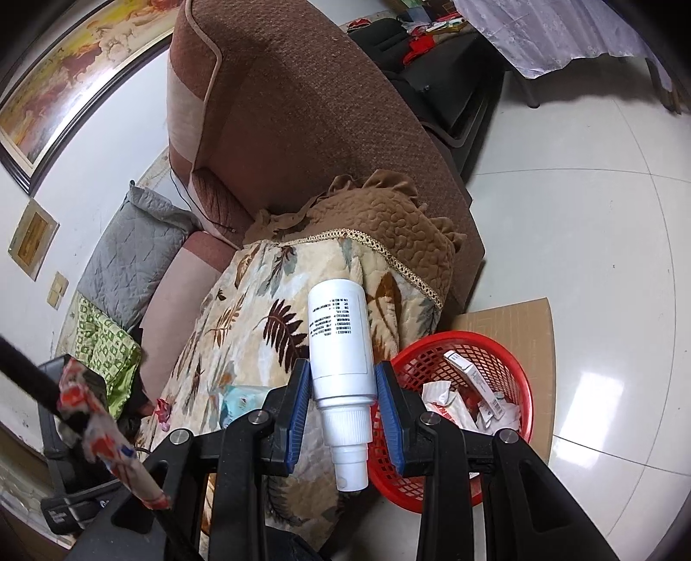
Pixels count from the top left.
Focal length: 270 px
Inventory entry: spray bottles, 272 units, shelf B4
### What depth would a depth sensor at the camera report for the white spray bottle at [341, 345]?
11.3cm

### Give me the depth of point [519, 130].
79.8cm

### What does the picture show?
A black gripper holds a white bottle upside down in front of a brown sofa and a red basket.

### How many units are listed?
272 units

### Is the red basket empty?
No, it has items inside

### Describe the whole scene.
The view is tilted in a living room with a brown sofa, cushions, a leaf-patterned cover and a shiny pale tiled floor. A gripper holds a white bottle near a red plastic basket with some white items inside. A framed picture hangs on the wall.

